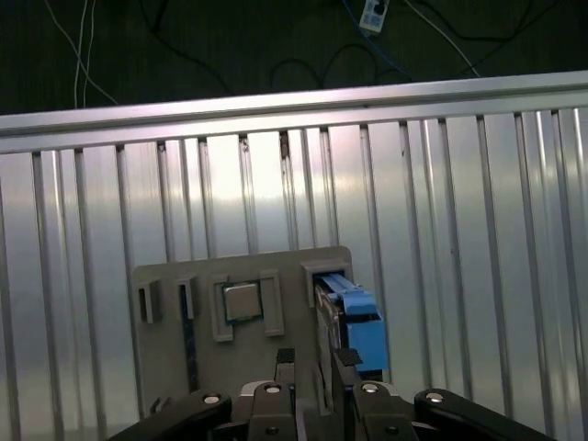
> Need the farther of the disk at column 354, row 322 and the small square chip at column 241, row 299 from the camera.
the small square chip
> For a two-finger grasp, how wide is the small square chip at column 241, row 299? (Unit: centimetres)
3 cm
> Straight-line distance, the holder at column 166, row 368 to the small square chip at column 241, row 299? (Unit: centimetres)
10 cm
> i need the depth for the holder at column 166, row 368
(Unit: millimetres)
341 mm
